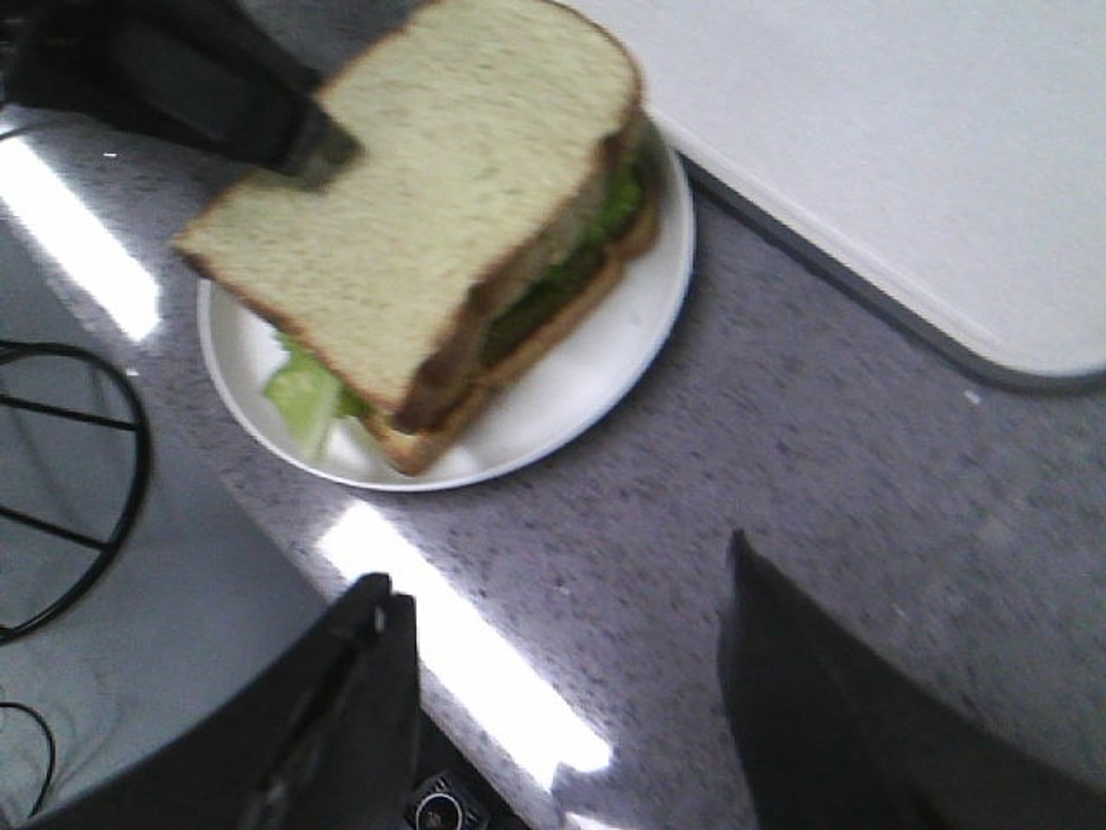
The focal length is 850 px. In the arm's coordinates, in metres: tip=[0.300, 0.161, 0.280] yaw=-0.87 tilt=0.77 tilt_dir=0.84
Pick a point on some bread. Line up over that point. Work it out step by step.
Bread: at (493, 113)
Where the gripper would land: (643, 701)
Offset right in the image: about -0.033 m
Offset up in the image: about 0.175 m
Image right, in the arm's axes = (cos(yaw), sin(yaw)) = (cos(-0.87), sin(-0.87)) = (0.645, -0.764)
Image up, in the arm's axes = (-sin(yaw), cos(yaw)) = (0.764, 0.645)
Move = offset right * image right + offset up * image up = -0.033 * (0.645, -0.764) + 0.175 * (0.764, 0.645) = (0.112, 0.138) m
Target = tip + move = (0.300, 0.161) + (0.112, 0.138) = (0.412, 0.299) m
Distance to move = sqrt(0.112^2 + 0.138^2) = 0.178 m
Lined up already (within 0.02 m)? 0.178 >= 0.02, so no
